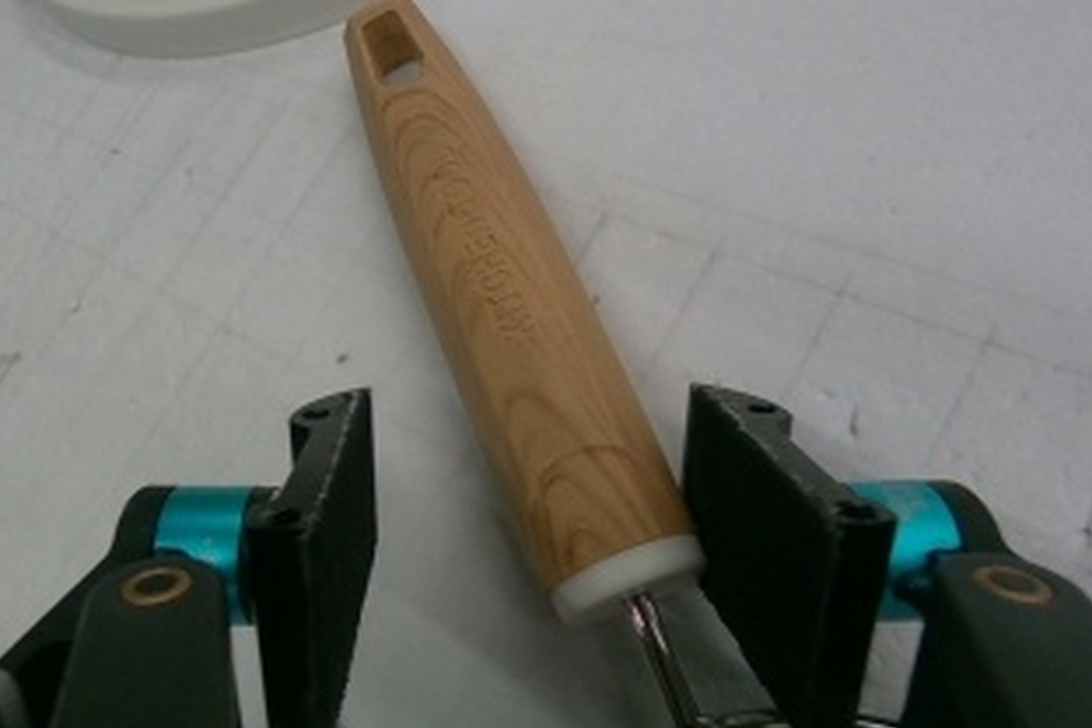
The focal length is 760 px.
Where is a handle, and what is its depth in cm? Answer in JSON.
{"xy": [572, 449], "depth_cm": 10.3}
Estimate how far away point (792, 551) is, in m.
0.07
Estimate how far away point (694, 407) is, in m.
0.09
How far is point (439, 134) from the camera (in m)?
0.13
